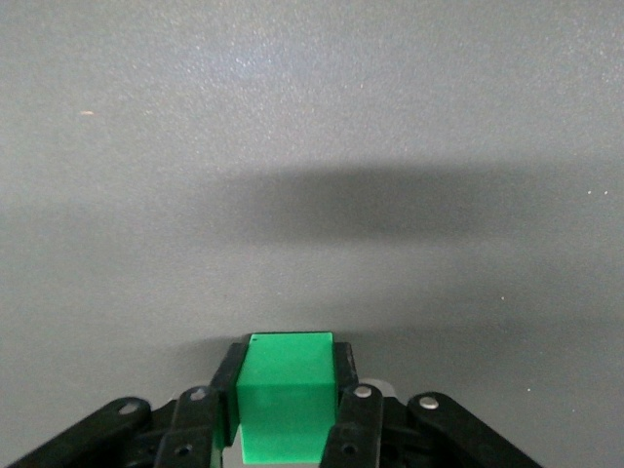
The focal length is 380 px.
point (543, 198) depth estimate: 143 mm
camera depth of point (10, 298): 161 mm
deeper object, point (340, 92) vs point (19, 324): point (19, 324)
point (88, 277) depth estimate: 158 mm
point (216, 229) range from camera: 151 mm
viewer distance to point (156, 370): 167 mm
